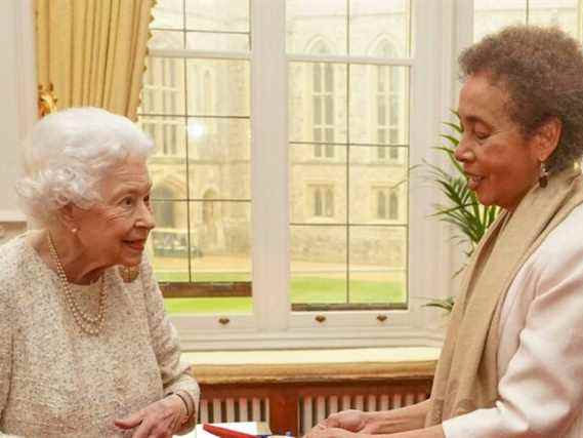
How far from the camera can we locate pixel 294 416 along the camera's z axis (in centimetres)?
315

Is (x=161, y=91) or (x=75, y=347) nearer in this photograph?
(x=75, y=347)

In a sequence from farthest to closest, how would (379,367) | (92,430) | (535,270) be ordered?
(379,367), (92,430), (535,270)

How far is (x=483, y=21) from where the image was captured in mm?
3540

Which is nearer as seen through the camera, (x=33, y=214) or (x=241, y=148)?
(x=33, y=214)

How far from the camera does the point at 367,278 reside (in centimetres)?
366

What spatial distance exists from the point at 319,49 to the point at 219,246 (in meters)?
1.27

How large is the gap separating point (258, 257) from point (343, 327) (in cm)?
64

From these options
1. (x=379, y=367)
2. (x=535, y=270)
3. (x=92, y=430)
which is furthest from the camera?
(x=379, y=367)

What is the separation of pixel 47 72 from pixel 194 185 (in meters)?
0.97

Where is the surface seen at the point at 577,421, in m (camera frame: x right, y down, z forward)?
(0.53, 0.37, 1.13)

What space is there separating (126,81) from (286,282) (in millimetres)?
1398

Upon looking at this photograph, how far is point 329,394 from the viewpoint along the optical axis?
10.4ft

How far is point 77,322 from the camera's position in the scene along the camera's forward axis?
54.4 inches

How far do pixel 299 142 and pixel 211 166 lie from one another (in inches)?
20.7

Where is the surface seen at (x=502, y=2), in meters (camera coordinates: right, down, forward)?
(1.24, -1.27, 3.60)

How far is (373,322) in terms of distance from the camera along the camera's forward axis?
3.58m

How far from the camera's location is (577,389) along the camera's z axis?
1078 mm

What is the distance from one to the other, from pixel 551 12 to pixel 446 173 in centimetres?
126

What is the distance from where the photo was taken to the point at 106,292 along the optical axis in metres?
1.46

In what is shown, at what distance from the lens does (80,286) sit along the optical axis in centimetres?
142

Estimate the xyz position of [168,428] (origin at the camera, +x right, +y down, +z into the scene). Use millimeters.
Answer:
(-291, 494, 1452)
